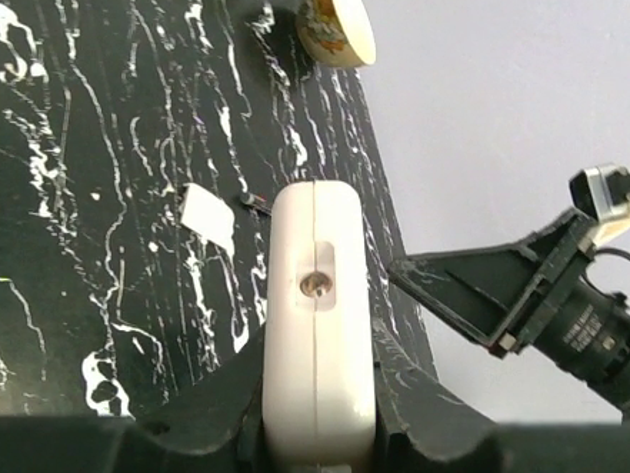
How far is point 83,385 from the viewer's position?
0.931 feet

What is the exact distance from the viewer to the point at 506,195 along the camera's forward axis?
80.4 centimetres

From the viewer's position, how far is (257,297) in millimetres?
443

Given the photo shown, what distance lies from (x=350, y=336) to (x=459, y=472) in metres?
0.042

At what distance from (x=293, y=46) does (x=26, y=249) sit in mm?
438

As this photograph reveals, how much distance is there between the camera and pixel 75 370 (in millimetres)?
281

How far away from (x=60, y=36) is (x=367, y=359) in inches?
12.78

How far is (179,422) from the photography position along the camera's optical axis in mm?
76

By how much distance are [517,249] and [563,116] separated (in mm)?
508

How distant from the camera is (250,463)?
0.068 meters

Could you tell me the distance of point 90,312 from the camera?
0.982 feet

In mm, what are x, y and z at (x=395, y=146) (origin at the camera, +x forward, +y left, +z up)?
(861, -124, 138)

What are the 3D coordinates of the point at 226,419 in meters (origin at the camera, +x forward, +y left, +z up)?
(0.079, 0.013, -0.026)

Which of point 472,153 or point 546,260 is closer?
point 546,260

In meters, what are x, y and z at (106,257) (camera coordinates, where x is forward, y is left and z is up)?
(0.319, 0.118, -0.012)

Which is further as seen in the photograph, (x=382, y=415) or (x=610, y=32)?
(x=610, y=32)

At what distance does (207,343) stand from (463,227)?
1.808ft

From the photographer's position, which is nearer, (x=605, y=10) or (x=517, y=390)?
(x=605, y=10)

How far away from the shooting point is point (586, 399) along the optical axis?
771 millimetres

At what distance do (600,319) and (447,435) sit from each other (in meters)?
0.330

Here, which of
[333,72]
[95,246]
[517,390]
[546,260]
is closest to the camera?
[95,246]

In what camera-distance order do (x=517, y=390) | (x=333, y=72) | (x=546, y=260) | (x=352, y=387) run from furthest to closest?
(x=517, y=390)
(x=333, y=72)
(x=546, y=260)
(x=352, y=387)

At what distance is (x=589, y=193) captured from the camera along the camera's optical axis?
0.387 m
